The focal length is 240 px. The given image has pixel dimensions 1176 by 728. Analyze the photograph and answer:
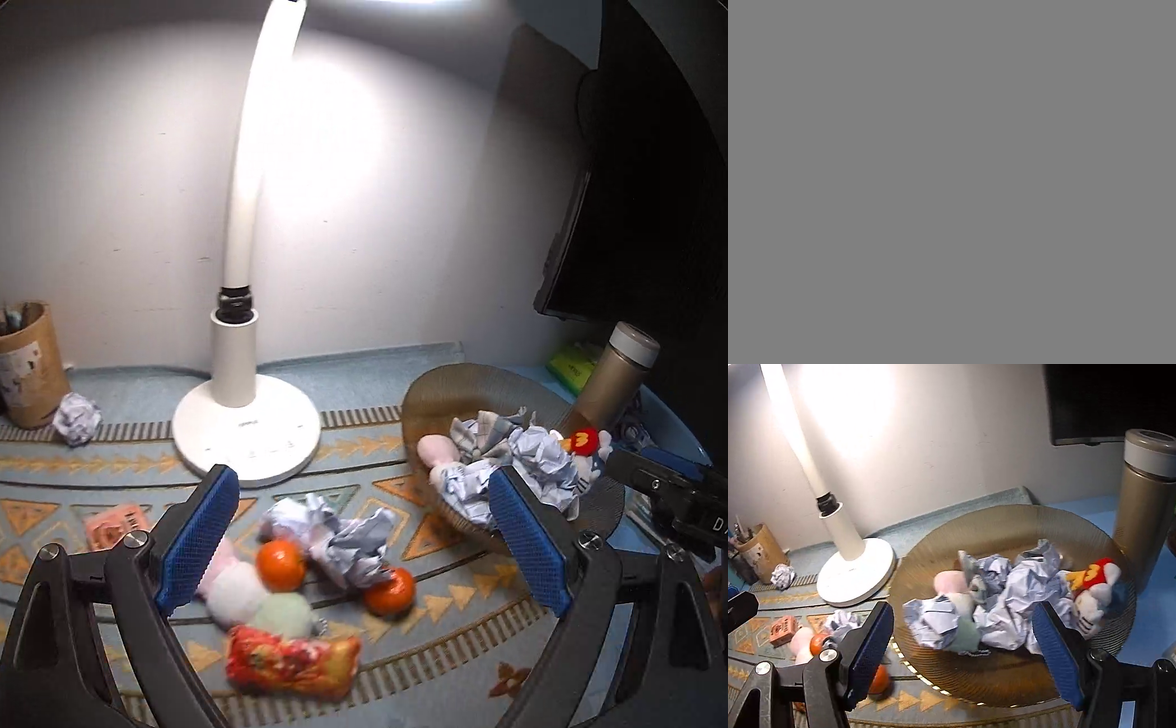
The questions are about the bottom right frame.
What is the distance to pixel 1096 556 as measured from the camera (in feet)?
0.862

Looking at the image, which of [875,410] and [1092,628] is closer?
[1092,628]

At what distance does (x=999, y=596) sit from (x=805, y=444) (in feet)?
1.138

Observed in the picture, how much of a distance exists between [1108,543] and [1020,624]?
14.2 cm

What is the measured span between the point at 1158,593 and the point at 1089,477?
10.12 inches

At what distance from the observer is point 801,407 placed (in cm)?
31.6

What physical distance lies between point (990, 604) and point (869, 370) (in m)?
0.375

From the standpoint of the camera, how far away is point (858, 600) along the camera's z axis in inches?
13.96

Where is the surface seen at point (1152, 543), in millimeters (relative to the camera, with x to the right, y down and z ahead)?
(214, -1, 197)

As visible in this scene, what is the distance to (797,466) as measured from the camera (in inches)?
15.26

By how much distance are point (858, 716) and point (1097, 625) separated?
0.917ft

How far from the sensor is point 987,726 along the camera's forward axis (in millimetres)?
193

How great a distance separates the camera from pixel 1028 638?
21.9 centimetres

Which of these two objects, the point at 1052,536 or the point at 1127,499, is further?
the point at 1052,536

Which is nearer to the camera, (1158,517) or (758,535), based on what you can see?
(1158,517)

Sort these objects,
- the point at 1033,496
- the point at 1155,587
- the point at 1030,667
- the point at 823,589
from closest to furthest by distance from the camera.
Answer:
the point at 1030,667, the point at 1155,587, the point at 823,589, the point at 1033,496

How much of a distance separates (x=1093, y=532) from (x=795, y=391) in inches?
20.23

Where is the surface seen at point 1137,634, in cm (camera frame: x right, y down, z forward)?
(21.8, 10.8, 21.5)

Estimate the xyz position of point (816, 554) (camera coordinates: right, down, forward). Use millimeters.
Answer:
(-311, 20, 502)

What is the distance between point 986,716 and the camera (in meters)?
0.202

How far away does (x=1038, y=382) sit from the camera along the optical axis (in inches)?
11.93

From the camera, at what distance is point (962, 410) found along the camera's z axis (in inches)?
13.38

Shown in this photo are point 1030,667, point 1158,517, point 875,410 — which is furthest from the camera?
point 875,410
